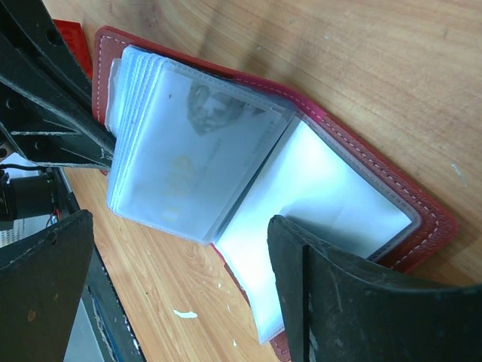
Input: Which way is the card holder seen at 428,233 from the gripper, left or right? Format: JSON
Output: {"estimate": "right"}
